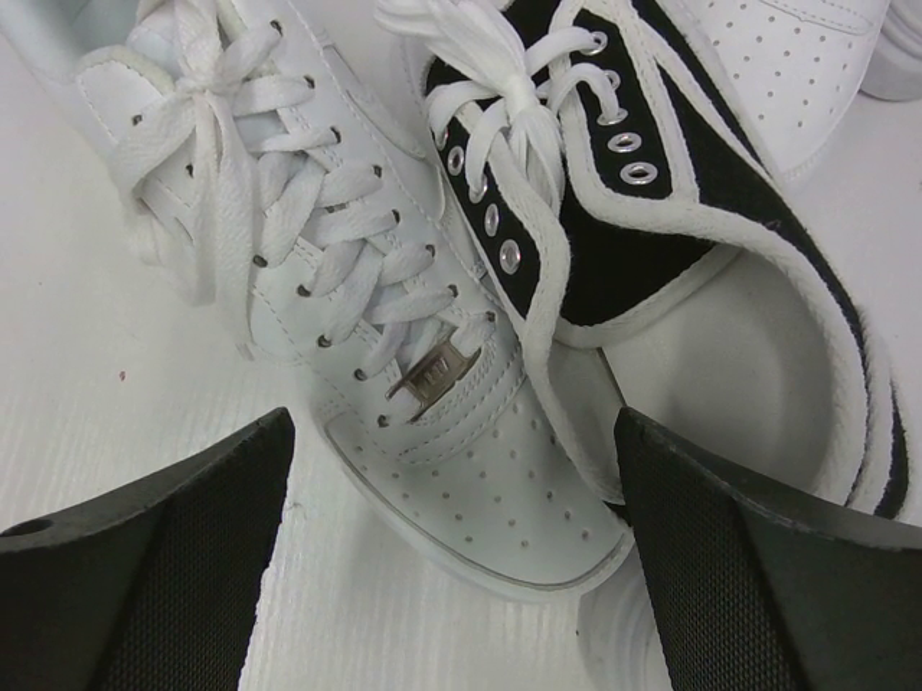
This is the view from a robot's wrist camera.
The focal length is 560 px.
side shift to align with the white shoe seen at (895, 71): 20.0 cm to the right.
the white sneaker seen at (290, 205) z-depth: 13.5 cm.
the white sneaker seen at (290, 205) horizontal offset from tool tip: 3.8 cm to the left.
the white shoe seen at (895, 71) distance along gripper axis: 17.6 cm.
